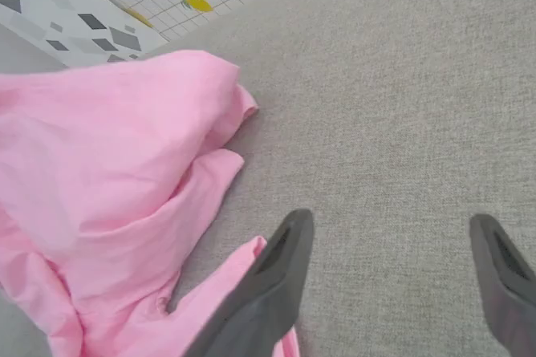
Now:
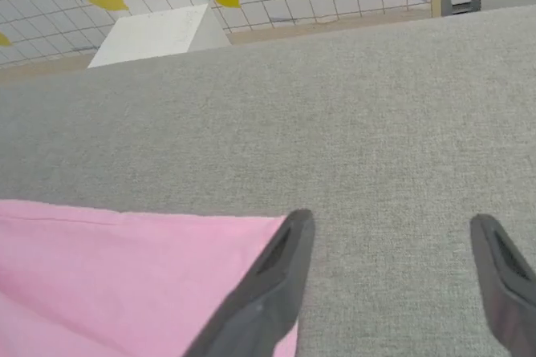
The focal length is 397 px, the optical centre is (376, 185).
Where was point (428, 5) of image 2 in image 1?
out of view
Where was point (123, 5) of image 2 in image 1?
out of view
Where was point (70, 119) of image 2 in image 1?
[281, 21]
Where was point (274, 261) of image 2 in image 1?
on the gripper
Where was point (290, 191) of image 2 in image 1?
out of view
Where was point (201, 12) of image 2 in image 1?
out of view
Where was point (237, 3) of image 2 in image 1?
out of view
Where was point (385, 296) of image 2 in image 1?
out of view
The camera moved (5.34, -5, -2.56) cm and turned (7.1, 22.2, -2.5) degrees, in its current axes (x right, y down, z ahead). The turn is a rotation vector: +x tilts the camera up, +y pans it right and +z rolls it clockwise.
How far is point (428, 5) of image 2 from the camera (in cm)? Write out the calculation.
Match in image 1: out of view, so can't triangulate
Depth by eye: about 79.0 cm
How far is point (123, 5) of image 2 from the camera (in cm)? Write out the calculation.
Match in image 1: out of view, so can't triangulate
Depth by eye: about 80.4 cm
